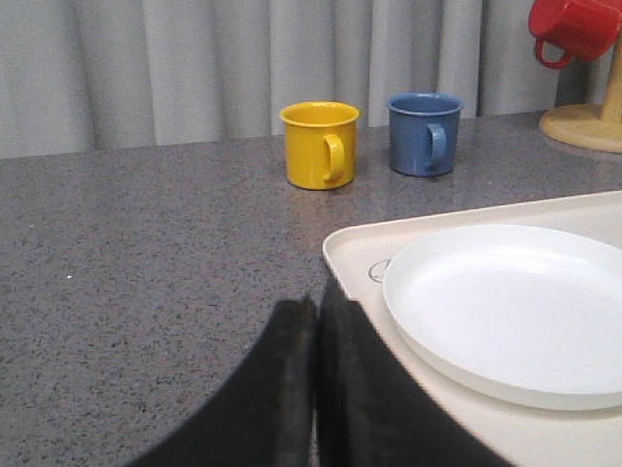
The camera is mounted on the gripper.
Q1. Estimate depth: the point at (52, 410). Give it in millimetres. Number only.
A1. 354

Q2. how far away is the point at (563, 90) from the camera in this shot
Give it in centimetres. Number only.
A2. 85.2

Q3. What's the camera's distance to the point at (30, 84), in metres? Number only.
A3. 0.686

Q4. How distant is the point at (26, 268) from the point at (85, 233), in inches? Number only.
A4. 2.5

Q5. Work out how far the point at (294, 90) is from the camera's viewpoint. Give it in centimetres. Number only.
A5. 76.0

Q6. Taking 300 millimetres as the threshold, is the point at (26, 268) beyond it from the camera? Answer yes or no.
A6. Yes

